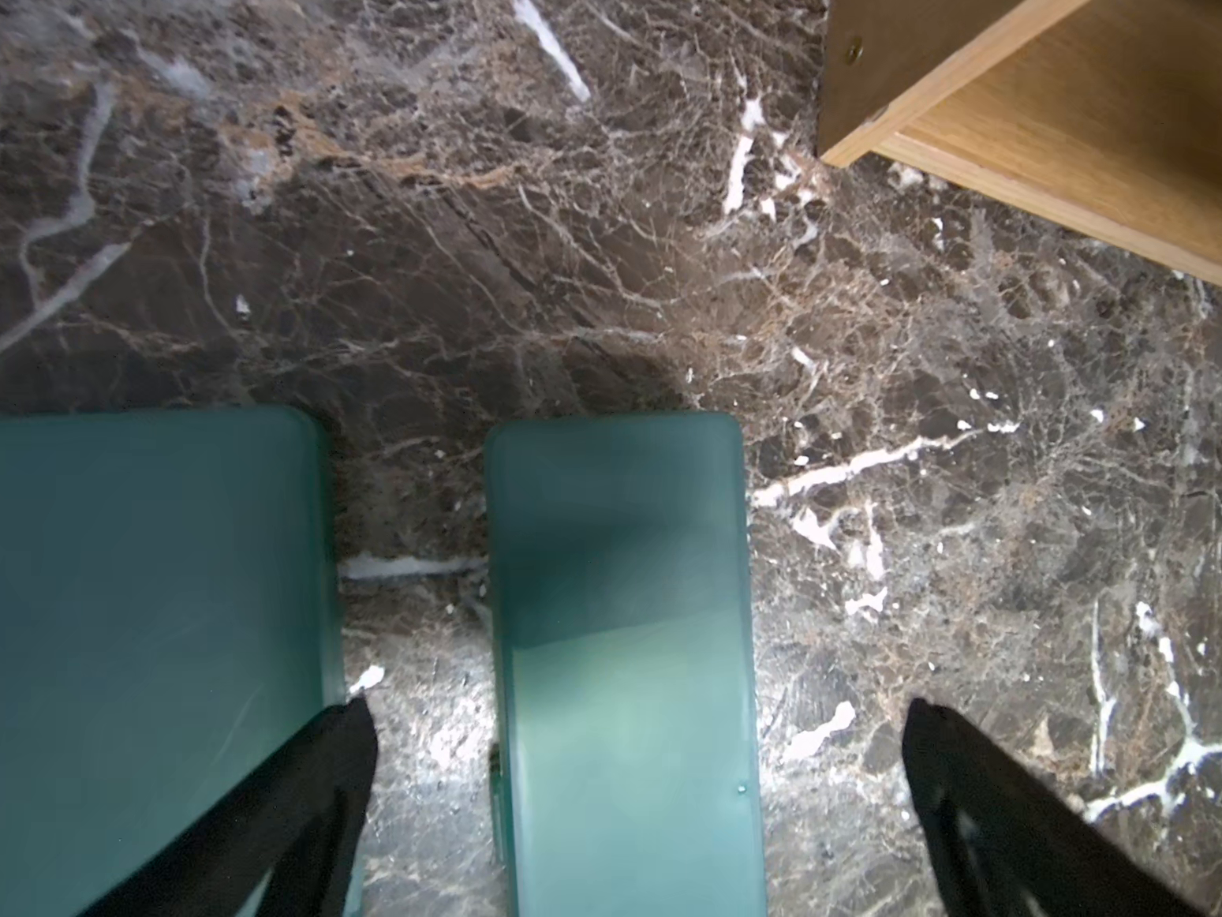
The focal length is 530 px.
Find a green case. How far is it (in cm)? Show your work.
Position in the image: (627, 806)
Endpoints: (498, 676), (752, 663)
Span in the image = √((752 − 498)² + (676 − 663)²) = 254 px
Physical span ≈ 6.6 cm
Depth = focal length × physical span / span in the image = 530 × 6.6 / 254 = 13.8 cm
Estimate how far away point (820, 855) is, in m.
0.181
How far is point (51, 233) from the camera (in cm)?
11.9
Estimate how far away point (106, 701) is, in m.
0.100
